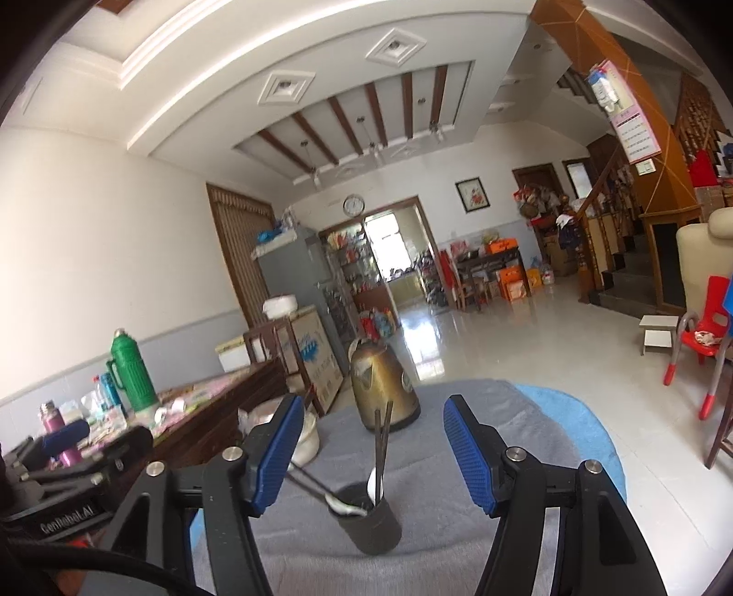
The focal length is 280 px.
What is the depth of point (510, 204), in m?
4.042
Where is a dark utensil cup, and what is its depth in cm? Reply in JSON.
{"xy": [378, 532], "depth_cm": 30.2}
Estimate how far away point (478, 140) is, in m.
3.844
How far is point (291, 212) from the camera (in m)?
2.939
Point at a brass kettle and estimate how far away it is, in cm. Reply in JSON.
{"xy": [380, 379], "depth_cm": 63.7}
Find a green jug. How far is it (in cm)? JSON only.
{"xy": [133, 379], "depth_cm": 71.8}
